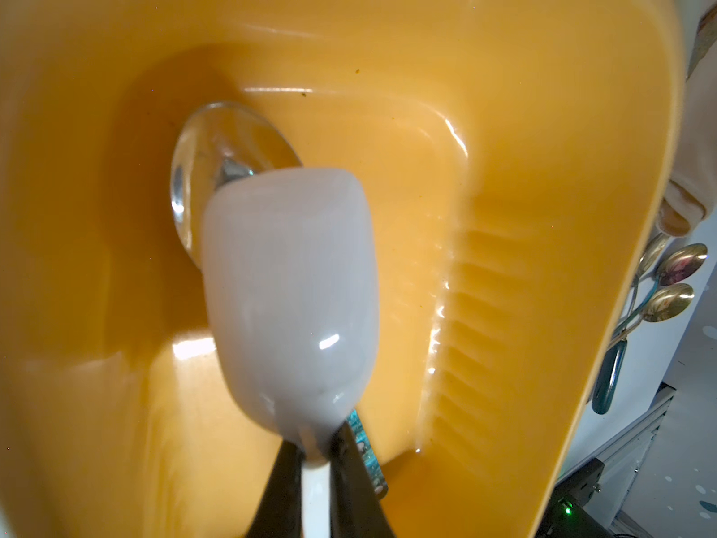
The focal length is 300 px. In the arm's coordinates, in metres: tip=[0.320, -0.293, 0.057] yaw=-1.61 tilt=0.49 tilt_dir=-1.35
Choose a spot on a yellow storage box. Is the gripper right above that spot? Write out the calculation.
Yellow storage box: pixel (538, 185)
Going straight down, the gripper lands at: (272, 361)
Offset right in the picture ≈ 0.096 m
Offset up in the picture ≈ 0.067 m
Picture right, in the arm's axes = (cos(yaw), sin(yaw)) = (cos(-1.61), sin(-1.61)) = (-0.039, -0.999)
Picture up, in the arm's axes = (-sin(yaw), cos(yaw)) = (0.999, -0.039)
Move = offset right * picture right + offset up * picture up = 0.096 * (-0.039, -0.999) + 0.067 * (0.999, -0.039) = (0.063, -0.099) m
New position = tip + move = (0.320, -0.293) + (0.063, -0.099) = (0.383, -0.392) m
Distance to move = sqrt(0.063^2 + (-0.099)^2) = 0.117 m
Lined up (within 0.02 m)? 0.117 >= 0.02, so no
